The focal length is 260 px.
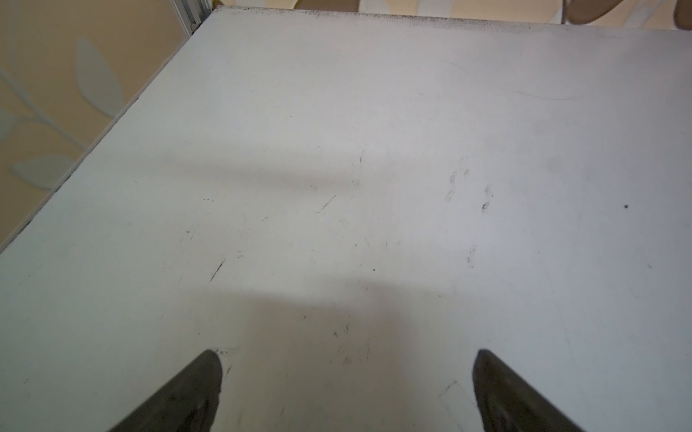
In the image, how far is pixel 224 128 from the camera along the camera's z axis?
233 millimetres

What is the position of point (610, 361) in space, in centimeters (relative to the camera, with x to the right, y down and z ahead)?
(13.7, 7.0, 12.9)

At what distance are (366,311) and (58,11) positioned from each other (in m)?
0.362

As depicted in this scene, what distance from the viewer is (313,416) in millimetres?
121

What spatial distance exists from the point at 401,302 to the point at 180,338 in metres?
0.125

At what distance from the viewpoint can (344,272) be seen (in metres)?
0.157

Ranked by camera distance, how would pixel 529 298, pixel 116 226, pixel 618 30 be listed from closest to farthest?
pixel 529 298 < pixel 116 226 < pixel 618 30

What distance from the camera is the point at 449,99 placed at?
0.800 feet

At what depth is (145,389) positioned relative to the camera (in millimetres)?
129

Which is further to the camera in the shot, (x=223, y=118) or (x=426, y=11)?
(x=426, y=11)

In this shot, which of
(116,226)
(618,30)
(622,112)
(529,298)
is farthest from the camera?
(618,30)

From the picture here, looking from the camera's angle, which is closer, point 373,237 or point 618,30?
point 373,237

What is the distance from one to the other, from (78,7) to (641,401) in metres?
0.499

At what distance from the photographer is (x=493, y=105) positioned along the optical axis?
0.780 ft

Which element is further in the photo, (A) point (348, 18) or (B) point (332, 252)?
(A) point (348, 18)

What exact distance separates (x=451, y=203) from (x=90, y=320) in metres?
0.234

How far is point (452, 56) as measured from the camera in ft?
0.941

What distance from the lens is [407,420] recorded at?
119 mm

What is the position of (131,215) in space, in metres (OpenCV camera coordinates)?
(-0.156, 0.000, 0.187)

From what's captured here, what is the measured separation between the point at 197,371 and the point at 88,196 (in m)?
0.203

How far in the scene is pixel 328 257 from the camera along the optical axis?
0.533ft

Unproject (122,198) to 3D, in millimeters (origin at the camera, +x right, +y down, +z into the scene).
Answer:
(-171, -12, 196)

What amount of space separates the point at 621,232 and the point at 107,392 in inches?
12.42
